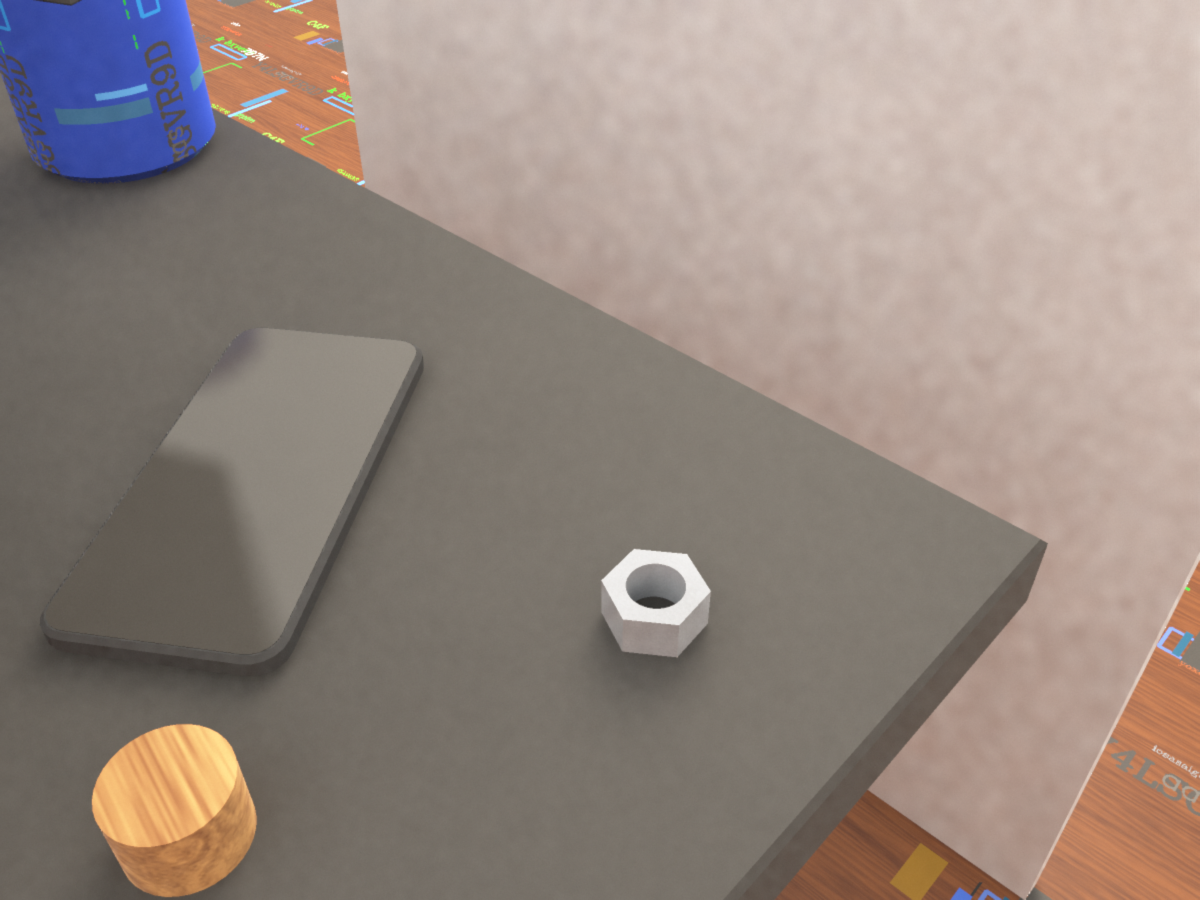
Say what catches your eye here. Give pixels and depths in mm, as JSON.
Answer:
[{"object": "cylinder", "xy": [175, 810], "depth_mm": 244}]

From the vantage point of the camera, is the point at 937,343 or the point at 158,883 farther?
the point at 937,343

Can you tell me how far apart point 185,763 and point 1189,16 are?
512 millimetres

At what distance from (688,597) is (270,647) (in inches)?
4.37

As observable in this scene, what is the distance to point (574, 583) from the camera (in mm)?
322

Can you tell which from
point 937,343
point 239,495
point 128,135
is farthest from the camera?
point 937,343

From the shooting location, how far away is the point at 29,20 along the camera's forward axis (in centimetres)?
45.0

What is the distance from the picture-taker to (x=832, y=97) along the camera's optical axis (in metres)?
0.654

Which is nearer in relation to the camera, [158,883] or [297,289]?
[158,883]

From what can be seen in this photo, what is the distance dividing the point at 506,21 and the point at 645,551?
0.609 m

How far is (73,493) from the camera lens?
13.82 inches

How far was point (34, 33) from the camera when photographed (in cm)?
45.4

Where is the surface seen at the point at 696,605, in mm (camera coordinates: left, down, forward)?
(-26, 41, 298)

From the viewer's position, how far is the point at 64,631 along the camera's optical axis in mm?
299

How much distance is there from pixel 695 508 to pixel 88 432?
0.203 metres

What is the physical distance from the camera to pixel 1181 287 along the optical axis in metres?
0.567

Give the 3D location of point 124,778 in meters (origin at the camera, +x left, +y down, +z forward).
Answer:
(0.106, 0.073, 0.250)

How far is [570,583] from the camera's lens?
0.322 m
